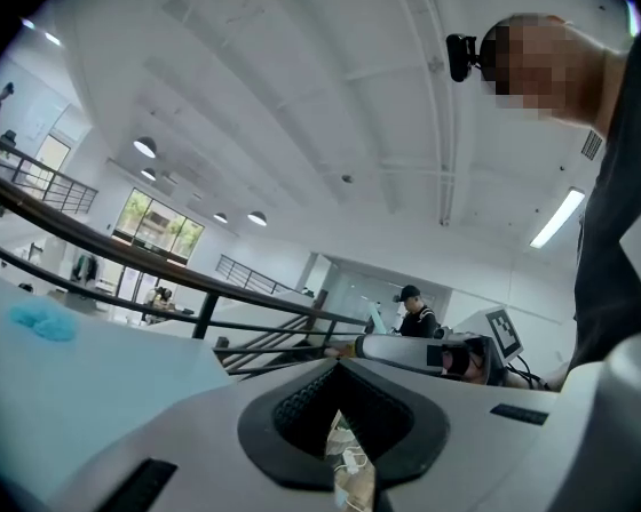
Give the depth of point (246,168) relative to the camera. [m]
4.5 metres.
So how far away from us is point (355,150) in this picture? [m]
2.9 metres.
How long would a straight line from point (246,168) to point (355,150) be? [m]
3.2 metres.
What's farther from the viewpoint: point (428,270) or point (376,258)?
Point (376,258).
How far does the camera sit from point (454,236)? [m]
2.9 metres.
From the camera, how far is point (307,144)? [m]
3.3 metres.
